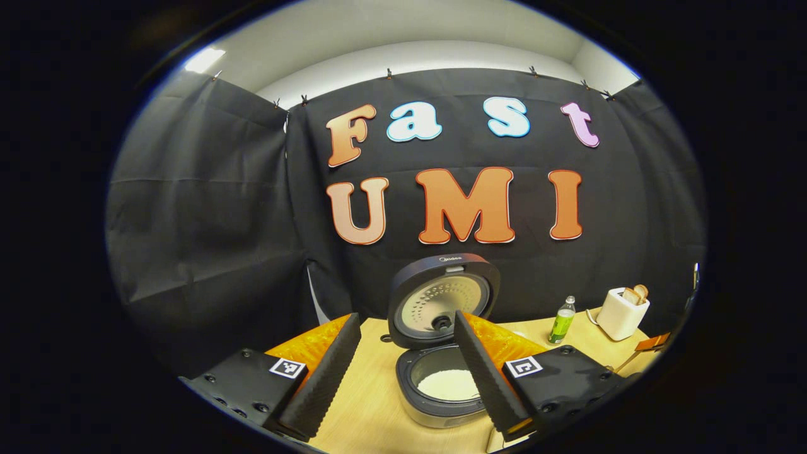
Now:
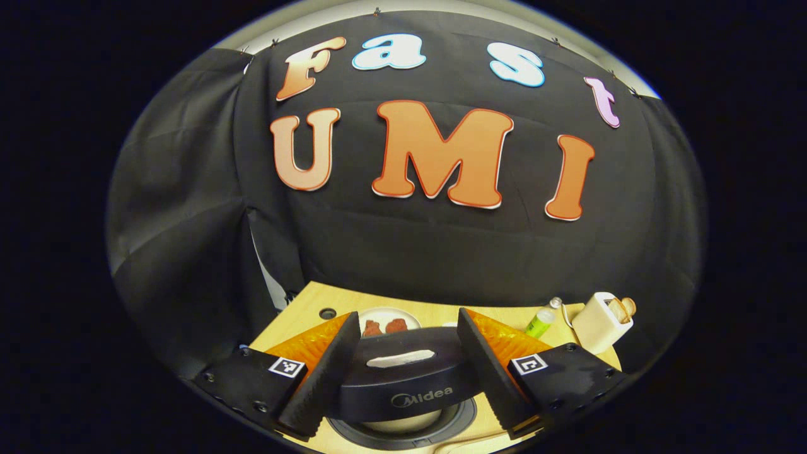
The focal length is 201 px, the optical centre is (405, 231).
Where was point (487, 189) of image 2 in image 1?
[503, 228]
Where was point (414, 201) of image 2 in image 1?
[450, 245]
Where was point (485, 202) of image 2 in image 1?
[503, 238]
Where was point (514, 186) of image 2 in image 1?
[523, 221]
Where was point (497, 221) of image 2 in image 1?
[515, 251]
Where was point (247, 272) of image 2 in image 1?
[306, 316]
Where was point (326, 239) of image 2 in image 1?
[382, 282]
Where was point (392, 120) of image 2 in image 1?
[428, 186]
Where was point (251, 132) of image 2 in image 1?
[304, 191]
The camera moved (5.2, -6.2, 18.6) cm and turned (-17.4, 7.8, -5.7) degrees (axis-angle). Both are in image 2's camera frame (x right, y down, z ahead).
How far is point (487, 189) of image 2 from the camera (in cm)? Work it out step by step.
Same point in image 1: (503, 228)
Lens distortion: too large to triangulate
Depth by eye ≈ 50.5 cm
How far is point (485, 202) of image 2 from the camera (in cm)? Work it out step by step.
Same point in image 1: (503, 238)
Lens distortion: too large to triangulate
Depth by eye ≈ 52.0 cm
